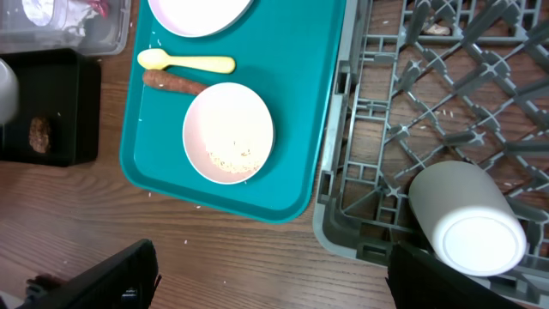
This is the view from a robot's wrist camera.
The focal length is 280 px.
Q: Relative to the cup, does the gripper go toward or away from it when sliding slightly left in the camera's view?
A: away from
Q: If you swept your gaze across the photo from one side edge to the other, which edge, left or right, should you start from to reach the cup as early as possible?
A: right
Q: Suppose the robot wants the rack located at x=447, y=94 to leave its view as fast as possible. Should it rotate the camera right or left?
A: left
